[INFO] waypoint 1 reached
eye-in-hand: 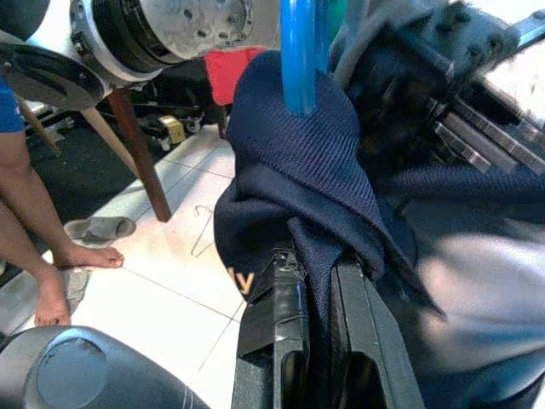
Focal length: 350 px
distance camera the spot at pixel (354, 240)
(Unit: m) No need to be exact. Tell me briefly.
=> Roughly 0.08 m from the viewpoint.
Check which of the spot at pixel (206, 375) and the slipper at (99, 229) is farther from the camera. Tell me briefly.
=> The slipper at (99, 229) is further.
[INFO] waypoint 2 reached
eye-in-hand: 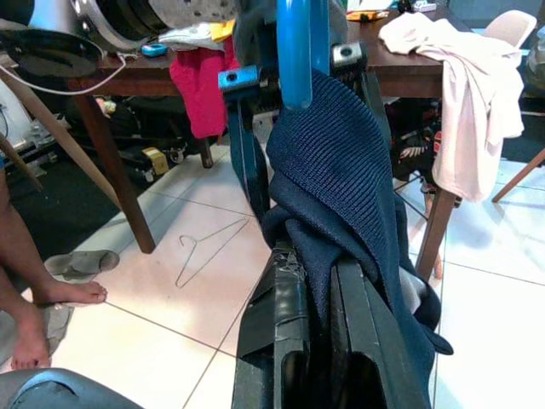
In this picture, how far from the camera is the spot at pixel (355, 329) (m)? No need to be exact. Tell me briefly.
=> Looks like 0.06 m.
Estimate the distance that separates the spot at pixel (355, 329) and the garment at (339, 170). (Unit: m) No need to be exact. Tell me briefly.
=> Somewhere around 0.04 m.
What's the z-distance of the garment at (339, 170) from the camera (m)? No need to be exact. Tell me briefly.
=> About 0.09 m.
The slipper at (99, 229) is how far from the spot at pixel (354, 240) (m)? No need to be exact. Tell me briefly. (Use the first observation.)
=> Straight line: 1.27 m.
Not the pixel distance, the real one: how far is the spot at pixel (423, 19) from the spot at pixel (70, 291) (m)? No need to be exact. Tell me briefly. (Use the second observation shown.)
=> Somewhere around 1.30 m.
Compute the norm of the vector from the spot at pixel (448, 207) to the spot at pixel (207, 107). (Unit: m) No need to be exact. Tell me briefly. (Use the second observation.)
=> Just about 0.61 m.
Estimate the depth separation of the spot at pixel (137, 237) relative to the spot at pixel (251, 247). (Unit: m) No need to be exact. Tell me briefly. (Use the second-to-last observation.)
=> Estimated 1.05 m.
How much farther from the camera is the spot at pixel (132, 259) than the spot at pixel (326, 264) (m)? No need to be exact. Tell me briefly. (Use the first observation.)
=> 1.01 m farther.
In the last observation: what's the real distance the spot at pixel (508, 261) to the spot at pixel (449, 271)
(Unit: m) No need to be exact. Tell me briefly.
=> I'd say 0.19 m.
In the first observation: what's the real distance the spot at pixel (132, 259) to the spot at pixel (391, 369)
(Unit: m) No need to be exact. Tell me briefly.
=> approx 1.14 m
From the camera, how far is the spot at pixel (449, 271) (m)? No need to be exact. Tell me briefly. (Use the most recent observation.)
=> Its depth is about 1.03 m.
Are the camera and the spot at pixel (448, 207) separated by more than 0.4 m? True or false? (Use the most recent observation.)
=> true
